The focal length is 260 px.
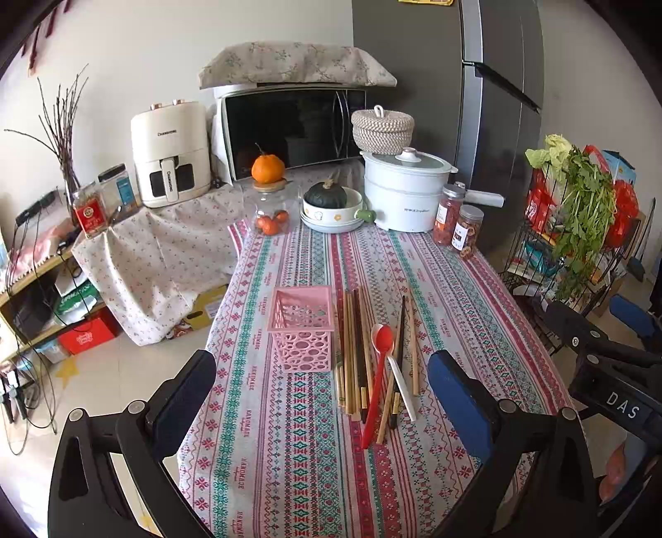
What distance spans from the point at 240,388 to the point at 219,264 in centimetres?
56.6

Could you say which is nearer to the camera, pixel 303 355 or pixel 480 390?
pixel 480 390

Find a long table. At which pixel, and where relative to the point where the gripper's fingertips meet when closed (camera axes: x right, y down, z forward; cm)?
(475, 298), offset (30.6, 0.4, 31.5)

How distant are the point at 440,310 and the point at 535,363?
0.700ft

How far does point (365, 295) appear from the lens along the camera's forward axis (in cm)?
46.9

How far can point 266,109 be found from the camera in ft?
1.839

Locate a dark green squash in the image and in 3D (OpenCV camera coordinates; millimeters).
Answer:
(326, 194), at (7, -206, 591)

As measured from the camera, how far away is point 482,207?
0.823 metres

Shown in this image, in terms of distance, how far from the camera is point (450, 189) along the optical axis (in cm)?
51.2

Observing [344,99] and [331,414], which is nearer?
[331,414]

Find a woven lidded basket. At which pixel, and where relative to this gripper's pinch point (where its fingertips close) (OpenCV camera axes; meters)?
(382, 128), offset (0.144, -0.402, 0.399)

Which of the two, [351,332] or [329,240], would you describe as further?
[329,240]

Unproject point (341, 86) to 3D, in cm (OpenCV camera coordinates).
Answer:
(5.3, -59.1, 61.2)

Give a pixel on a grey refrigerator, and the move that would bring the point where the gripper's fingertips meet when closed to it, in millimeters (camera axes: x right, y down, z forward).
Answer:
(496, 103), offset (571, -615, 406)

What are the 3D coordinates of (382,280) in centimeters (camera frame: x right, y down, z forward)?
(11.8, 0.3, 49.7)

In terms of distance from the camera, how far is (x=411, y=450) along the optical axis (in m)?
0.244

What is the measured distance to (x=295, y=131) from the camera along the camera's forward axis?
65.2 cm

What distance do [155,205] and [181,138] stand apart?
0.678ft

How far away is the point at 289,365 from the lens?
0.333 metres

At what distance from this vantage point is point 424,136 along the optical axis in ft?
2.444

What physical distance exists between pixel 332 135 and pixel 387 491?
0.871 metres
